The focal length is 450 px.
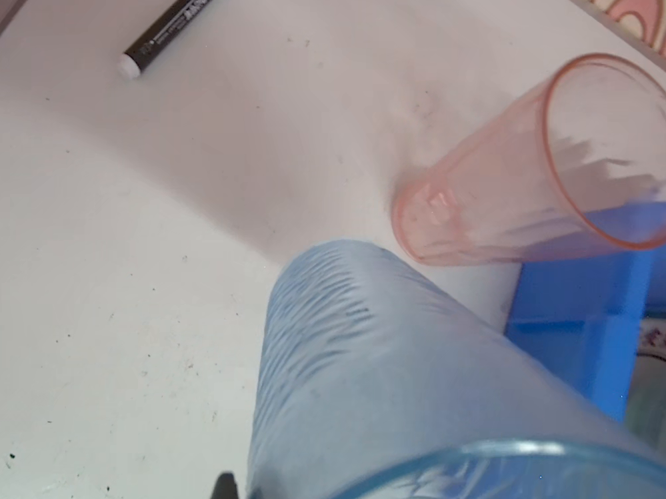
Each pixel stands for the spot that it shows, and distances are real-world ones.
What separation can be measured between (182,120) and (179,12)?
0.215ft

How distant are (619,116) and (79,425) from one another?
1.044 feet

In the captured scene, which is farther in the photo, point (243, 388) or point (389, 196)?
point (389, 196)

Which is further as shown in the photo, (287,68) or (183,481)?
(287,68)

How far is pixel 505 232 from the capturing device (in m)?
0.240

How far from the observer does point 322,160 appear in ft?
1.054

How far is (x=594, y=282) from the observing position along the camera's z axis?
0.949 ft

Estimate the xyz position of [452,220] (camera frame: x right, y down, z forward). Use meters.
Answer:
(0.064, -0.015, 0.272)

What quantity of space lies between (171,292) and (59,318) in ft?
0.217

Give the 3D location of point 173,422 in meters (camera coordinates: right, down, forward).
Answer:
(-0.095, 0.096, 0.253)

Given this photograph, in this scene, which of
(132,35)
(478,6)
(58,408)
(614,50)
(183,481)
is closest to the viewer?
(58,408)

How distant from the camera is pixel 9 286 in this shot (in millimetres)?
227

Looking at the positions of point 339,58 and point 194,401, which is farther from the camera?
point 339,58

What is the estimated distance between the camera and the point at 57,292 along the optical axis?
9.34 inches

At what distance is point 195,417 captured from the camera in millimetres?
259

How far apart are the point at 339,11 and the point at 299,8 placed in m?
0.032

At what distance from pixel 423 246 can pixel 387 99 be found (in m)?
0.112

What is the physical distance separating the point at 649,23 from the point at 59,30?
0.526 m

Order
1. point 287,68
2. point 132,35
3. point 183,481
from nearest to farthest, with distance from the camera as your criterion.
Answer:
point 183,481 → point 132,35 → point 287,68

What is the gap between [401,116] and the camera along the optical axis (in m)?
0.354

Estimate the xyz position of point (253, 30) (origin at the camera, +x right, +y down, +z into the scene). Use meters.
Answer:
(-0.059, -0.147, 0.316)

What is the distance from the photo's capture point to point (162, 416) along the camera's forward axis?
251 millimetres

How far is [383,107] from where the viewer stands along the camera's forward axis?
1.146 ft
